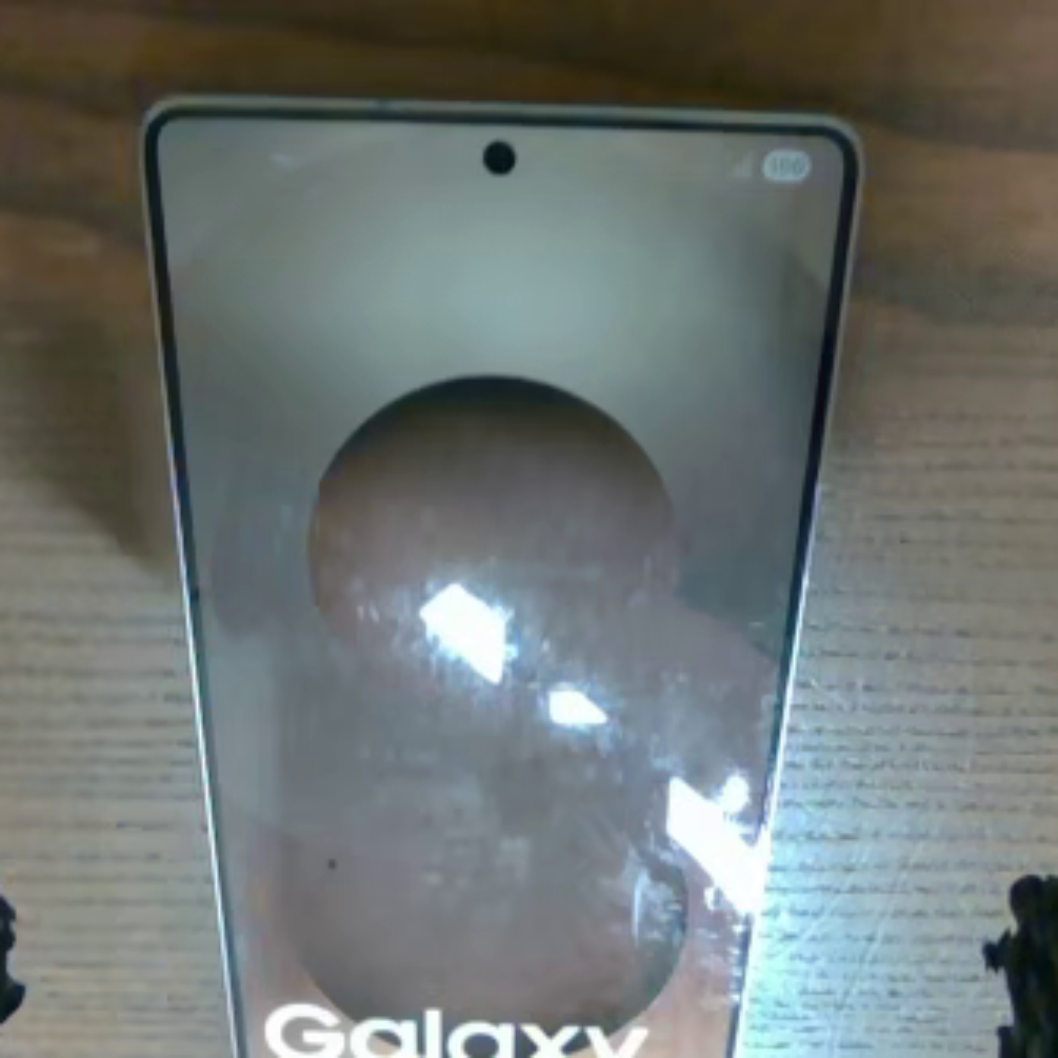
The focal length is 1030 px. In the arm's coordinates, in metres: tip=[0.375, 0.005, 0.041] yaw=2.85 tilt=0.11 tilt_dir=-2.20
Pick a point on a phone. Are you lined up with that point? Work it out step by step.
Phone: at (497, 601)
Spot straight below the gripper: (511, 719)
Offset right in the image ≈ -0.001 m
Offset up in the image ≈ 0.017 m
Image right, in the arm's axes = (cos(yaw), sin(yaw)) = (cos(2.85), sin(2.85)) = (-0.958, 0.287)
Image up, in the arm's axes = (-sin(yaw), cos(yaw)) = (-0.287, -0.958)
Move = offset right * image right + offset up * image up = -0.001 * (-0.958, 0.287) + 0.017 * (-0.287, -0.958) = (-0.004, -0.017) m
New position = tip + move = (0.375, 0.005) + (-0.004, -0.017) = (0.371, -0.012) m
Distance to move = sqrt((-0.004)^2 + (-0.017)^2) = 0.017 m
Lined up (within 0.02 m)? 0.017 < 0.02, so yes
